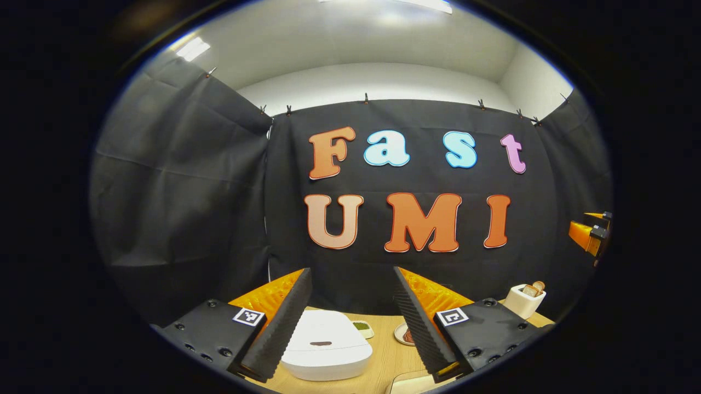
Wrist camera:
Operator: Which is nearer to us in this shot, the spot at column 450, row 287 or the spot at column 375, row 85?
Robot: spot at column 450, row 287
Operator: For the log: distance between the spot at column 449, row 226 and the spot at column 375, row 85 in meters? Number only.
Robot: 1.491
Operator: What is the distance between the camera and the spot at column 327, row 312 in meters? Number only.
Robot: 0.485
